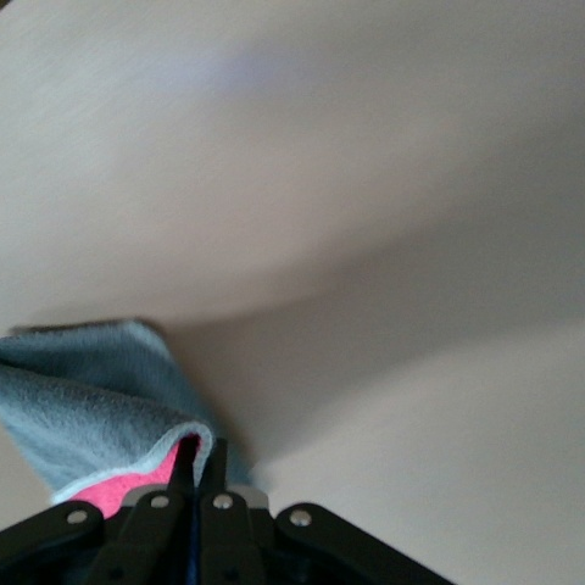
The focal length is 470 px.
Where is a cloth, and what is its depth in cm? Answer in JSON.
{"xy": [94, 401], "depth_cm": 18.4}
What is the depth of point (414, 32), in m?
0.152
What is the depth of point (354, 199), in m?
0.178
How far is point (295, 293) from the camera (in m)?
0.197
